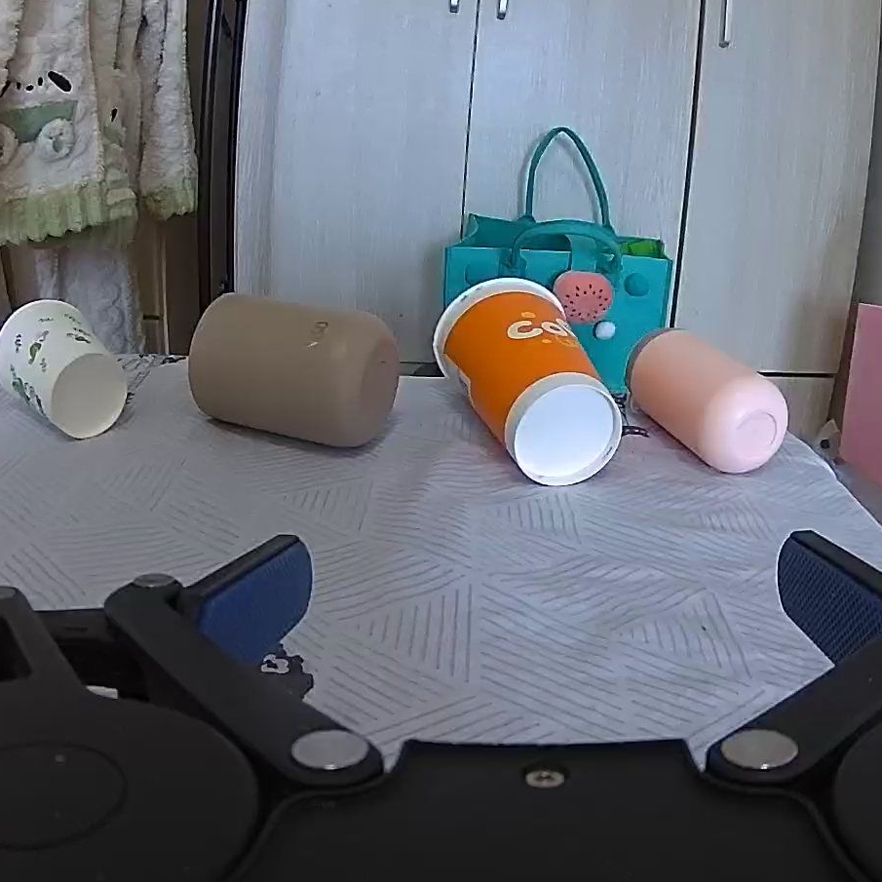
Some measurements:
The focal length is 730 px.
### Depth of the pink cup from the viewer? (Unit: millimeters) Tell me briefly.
About 389mm.

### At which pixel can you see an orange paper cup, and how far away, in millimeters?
x=529, y=380, 363mm

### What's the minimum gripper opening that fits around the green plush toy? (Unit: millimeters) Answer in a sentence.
This photo doesn't show any green plush toy.

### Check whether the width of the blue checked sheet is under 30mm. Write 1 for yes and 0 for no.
I don't see the blue checked sheet anywhere in the frame.

